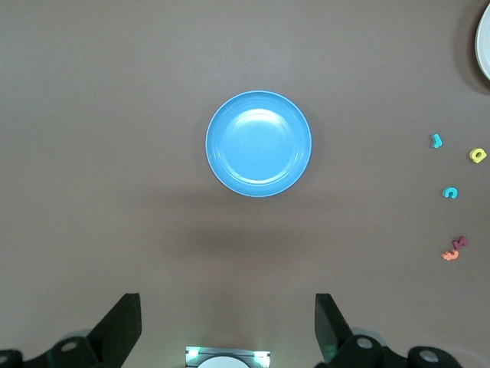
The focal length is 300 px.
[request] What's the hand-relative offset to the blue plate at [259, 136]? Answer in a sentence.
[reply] 3.2 centimetres to the right, 12.4 centimetres up and 41.4 centimetres forward to get there.
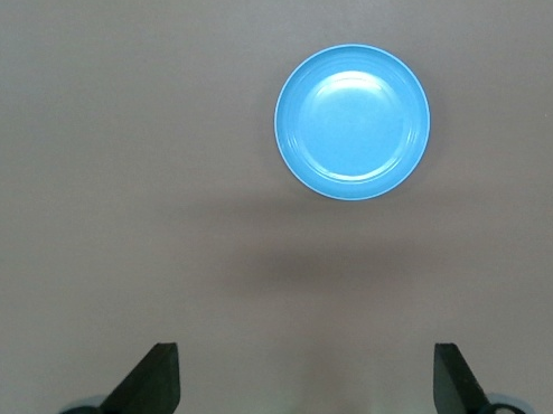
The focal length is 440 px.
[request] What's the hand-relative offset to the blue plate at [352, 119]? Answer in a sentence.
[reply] 3.2 centimetres to the right, 11.7 centimetres up and 41.4 centimetres forward to get there.
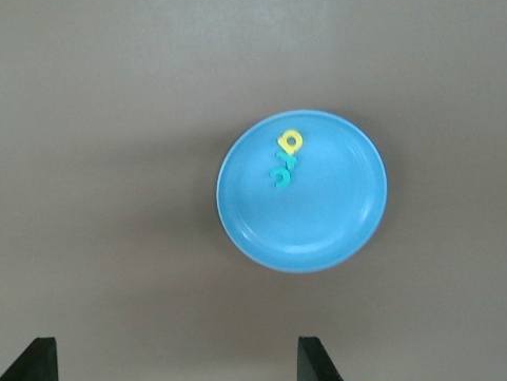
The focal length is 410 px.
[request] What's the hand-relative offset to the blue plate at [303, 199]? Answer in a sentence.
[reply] 12.9 centimetres to the right, 2.3 centimetres up and 33.5 centimetres forward to get there.
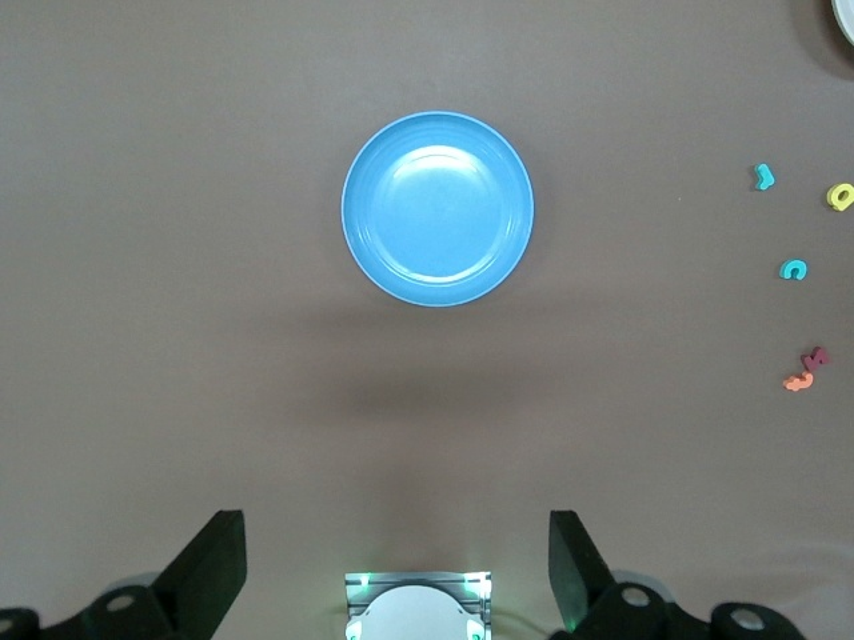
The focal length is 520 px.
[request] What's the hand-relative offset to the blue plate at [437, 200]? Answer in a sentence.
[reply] 1.6 centimetres to the right, 16.0 centimetres up and 39.5 centimetres forward to get there.
